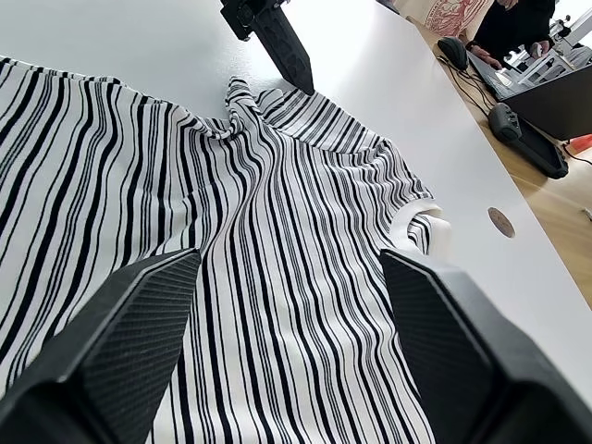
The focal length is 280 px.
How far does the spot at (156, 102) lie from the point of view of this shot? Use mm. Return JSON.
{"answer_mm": 213}
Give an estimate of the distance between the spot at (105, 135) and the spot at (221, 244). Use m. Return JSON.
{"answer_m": 0.106}
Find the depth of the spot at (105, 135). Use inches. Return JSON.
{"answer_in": 7.3}
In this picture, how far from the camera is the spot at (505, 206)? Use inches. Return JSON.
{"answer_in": 16.1}
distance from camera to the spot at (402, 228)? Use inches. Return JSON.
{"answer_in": 10.8}
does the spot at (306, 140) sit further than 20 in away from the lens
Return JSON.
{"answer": false}
